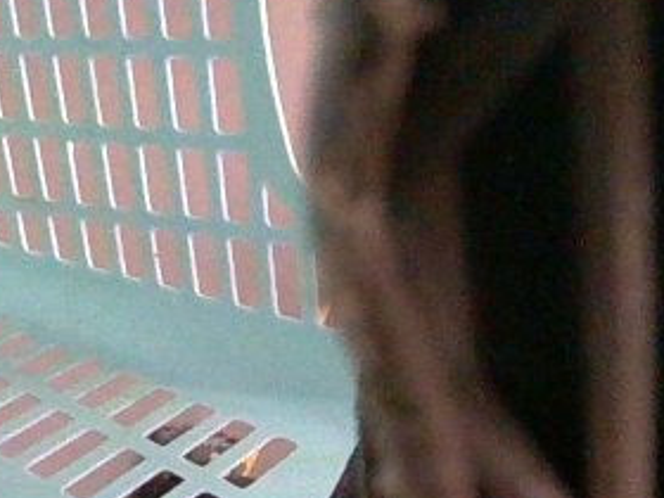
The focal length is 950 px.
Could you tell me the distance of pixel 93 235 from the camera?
1.010 feet

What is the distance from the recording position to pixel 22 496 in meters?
0.247

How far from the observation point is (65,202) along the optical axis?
309 mm

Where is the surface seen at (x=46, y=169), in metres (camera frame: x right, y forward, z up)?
(-0.092, 0.308, 0.026)

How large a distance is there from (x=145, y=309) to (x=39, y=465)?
64 mm

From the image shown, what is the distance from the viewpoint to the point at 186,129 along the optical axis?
0.278 metres

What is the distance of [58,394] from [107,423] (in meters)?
0.024

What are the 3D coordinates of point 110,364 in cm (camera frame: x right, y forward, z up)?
(-7.1, 30.2, -3.7)

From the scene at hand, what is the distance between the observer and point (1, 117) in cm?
30.9

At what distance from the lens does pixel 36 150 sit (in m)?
0.308

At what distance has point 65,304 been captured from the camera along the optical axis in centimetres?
32.0

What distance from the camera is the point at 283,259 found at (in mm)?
274

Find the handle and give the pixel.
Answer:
(617, 292)

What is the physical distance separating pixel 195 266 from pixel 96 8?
0.081 metres

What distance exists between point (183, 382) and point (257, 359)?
0.025 metres
